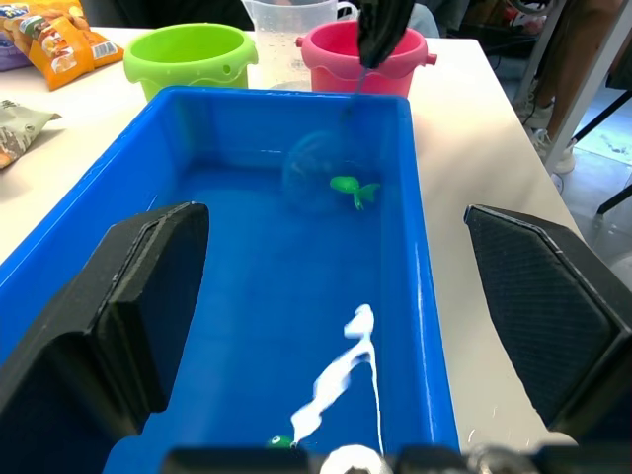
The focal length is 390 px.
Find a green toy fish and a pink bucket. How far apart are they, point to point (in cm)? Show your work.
Green toy fish: at (348, 185), depth ≈ 29.6 cm
Pink bucket: at (330, 53), depth ≈ 31.3 cm
Gap in the image plane ≈ 11.0 cm
Depth gap = 31.3 − 29.6 = 1.7 cm
Total distance = √(gap in the image plane² + depth gap²) = √(11.0² + 1.7²) = 11.1 cm
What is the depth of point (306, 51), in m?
0.331
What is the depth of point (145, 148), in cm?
26.9
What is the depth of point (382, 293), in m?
0.224
